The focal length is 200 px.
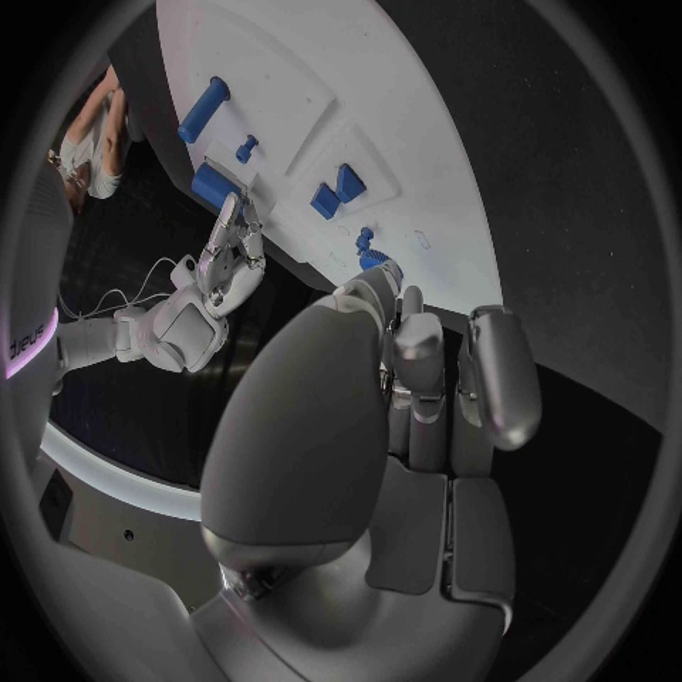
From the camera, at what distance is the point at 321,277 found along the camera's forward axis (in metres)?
0.534

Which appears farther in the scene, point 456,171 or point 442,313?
point 442,313

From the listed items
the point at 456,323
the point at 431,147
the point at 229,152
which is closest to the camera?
the point at 431,147

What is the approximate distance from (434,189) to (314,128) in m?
0.094

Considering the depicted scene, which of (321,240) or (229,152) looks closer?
(229,152)

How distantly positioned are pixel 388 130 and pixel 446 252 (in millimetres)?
100

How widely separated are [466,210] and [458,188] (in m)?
0.017

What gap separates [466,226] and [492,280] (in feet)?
0.185

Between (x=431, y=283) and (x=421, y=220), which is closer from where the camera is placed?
(x=421, y=220)

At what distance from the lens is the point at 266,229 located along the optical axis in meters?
0.339

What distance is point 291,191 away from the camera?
0.639 ft

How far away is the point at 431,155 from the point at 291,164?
13.4 cm

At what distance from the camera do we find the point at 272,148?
0.131 metres

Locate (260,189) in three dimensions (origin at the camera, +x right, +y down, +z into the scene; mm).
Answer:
(-117, -174, 225)

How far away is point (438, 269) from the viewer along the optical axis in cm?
18.0

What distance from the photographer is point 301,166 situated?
15.1cm

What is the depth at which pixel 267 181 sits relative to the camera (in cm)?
19.8

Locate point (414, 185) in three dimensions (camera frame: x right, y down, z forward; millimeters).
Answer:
(50, -89, 112)

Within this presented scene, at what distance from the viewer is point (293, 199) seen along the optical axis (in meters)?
0.209

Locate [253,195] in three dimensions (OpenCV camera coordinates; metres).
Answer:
(-0.141, -0.185, 0.249)

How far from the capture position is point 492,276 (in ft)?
0.447

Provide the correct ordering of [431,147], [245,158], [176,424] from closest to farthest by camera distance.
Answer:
[431,147] < [245,158] < [176,424]

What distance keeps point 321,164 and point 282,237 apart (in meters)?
0.241
